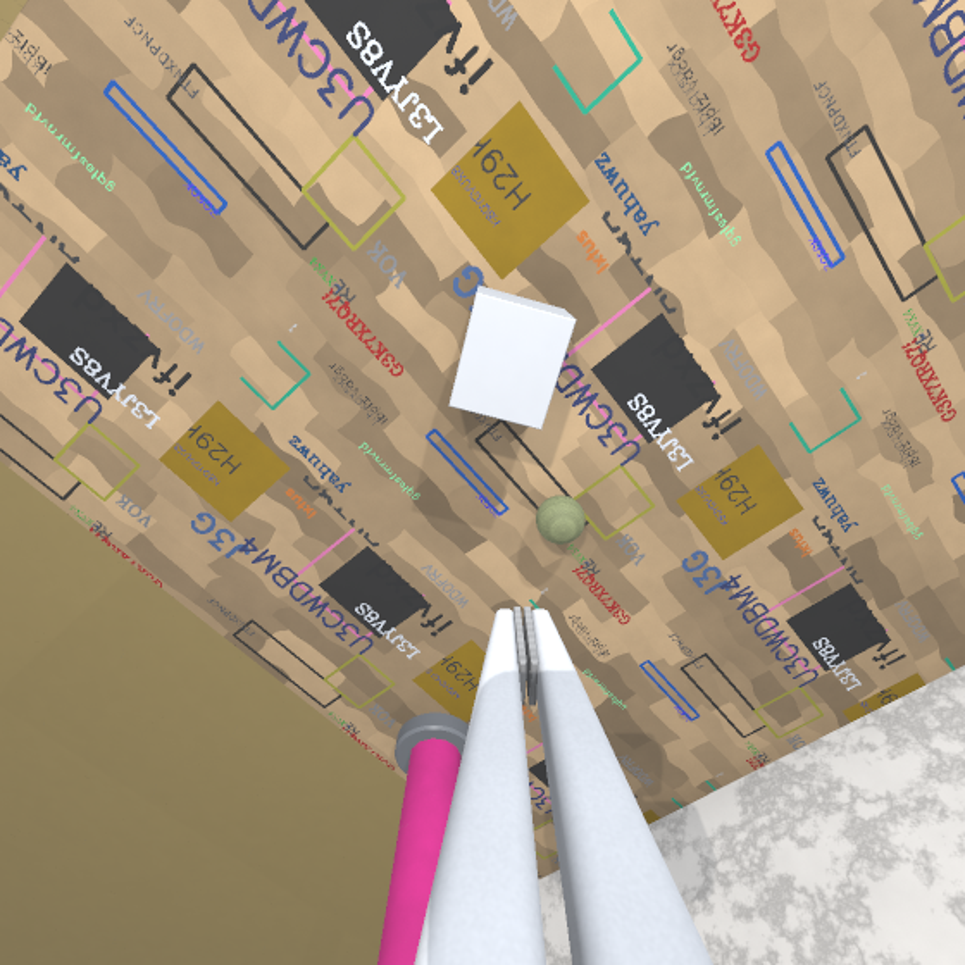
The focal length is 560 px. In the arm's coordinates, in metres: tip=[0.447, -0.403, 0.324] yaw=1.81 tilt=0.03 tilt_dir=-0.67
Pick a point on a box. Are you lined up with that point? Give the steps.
Box: pixel (510, 357)
Spot straight below the gripper: (501, 365)
Gap right in the picture ≈ 0.007 m
Gap up in the picture ≈ 0.007 m
Picture right, in the arm's axes = (cos(yaw), sin(yaw)) = (cos(1.81), sin(1.81)) = (-0.237, 0.972)
Picture up, in the arm's axes = (-sin(yaw), cos(yaw)) = (-0.972, -0.237)
Move = gap right * picture right + gap up * picture up = 0.007 * (-0.237, 0.972) + 0.007 * (-0.972, -0.237) = (-0.008, 0.005) m
Goal = tip + move = (0.447, -0.403) + (-0.008, 0.005) = (0.439, -0.398) m
Length of the move = sqrt((-0.008)^2 + 0.005^2) = 0.009 m
Lined up (within 0.02 m)? 0.009 < 0.02, so yes
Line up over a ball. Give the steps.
Ball: pixel (560, 519)
Spot straight below the gripper: (501, 365)
Gap right in the picture ≈ 0.053 m
Gap up in the picture ≈ -0.133 m
Picture right, in the arm's axes = (cos(yaw), sin(yaw)) = (cos(1.81), sin(1.81)) = (-0.237, 0.972)
Picture up, in the arm's axes = (-sin(yaw), cos(yaw)) = (-0.972, -0.237)
Move = gap right * picture right + gap up * picture up = 0.053 * (-0.237, 0.972) + (-0.133) * (-0.972, -0.237) = (0.117, 0.083) m
Goal = tip + move = (0.447, -0.403) + (0.117, 0.083) = (0.564, -0.320) m
Length of the move = sqrt(0.117^2 + 0.083^2) = 0.143 m
Lined up before the move (within 0.02 m)? 0.143 >= 0.02, so no
